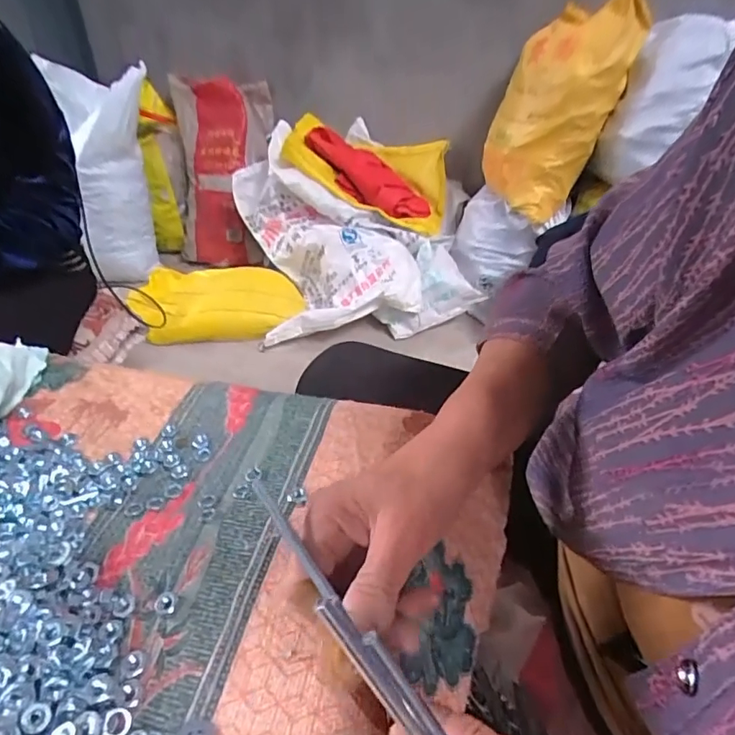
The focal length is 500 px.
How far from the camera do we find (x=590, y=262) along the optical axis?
0.349 meters

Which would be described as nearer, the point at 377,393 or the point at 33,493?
the point at 33,493

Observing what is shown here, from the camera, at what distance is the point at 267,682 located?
0.264 meters

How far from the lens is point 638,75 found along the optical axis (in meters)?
1.518

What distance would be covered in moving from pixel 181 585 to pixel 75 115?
1.820m

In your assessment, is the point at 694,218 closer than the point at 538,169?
Yes

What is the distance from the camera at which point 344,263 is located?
156.8cm

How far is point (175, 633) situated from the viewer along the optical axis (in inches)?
11.38

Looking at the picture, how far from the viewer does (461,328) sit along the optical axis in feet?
5.551

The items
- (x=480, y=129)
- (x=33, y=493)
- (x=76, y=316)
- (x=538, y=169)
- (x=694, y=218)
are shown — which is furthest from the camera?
(x=480, y=129)

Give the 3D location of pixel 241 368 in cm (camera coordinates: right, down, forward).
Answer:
(-37.5, 0.3, 147.6)

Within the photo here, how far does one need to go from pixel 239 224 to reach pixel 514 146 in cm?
96.9

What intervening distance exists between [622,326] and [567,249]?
8.0 centimetres

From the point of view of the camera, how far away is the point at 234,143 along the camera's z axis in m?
1.763

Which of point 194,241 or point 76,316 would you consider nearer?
point 76,316

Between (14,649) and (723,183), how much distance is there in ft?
1.346

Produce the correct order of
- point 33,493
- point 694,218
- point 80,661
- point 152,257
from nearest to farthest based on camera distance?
point 694,218, point 80,661, point 33,493, point 152,257

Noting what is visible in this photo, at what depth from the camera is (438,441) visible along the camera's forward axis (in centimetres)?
28.2

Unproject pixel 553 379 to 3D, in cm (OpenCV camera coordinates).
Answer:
(13.3, 0.8, 36.5)

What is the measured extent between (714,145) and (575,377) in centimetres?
19.2

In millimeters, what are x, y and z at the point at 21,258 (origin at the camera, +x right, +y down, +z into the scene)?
(-591, -186, 836)

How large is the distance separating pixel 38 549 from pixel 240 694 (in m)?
0.166

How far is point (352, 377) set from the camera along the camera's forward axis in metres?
0.573
